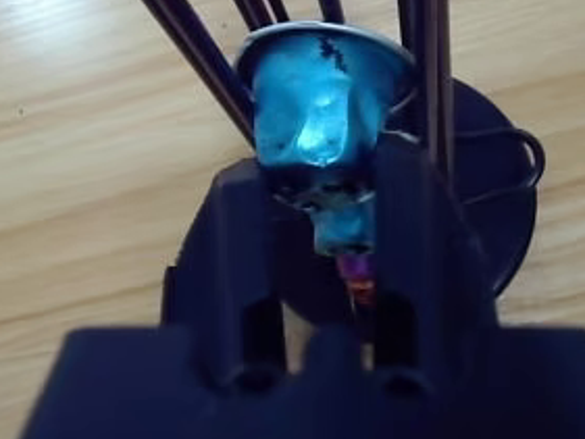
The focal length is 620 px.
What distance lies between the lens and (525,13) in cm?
25.2

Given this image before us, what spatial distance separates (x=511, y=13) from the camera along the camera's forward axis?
25.4 cm

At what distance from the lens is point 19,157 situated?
282mm

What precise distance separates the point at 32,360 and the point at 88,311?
0.028 meters

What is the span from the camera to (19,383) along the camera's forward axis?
251 mm

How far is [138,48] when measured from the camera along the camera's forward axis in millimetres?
286

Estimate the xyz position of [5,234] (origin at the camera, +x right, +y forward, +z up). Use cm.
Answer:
(-12.2, 27.2, -0.6)

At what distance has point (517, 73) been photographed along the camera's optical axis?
246 millimetres

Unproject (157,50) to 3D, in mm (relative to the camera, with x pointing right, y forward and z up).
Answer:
(-62, 284, 78)

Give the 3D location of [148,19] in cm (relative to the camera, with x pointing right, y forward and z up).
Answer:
(-6.7, 29.0, 9.4)

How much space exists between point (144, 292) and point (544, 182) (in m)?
0.162

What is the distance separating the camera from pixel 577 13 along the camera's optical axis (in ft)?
0.812

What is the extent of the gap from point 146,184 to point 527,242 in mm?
155

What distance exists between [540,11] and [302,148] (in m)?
0.195

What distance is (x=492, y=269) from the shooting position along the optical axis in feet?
0.720

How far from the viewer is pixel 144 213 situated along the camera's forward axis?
0.857ft
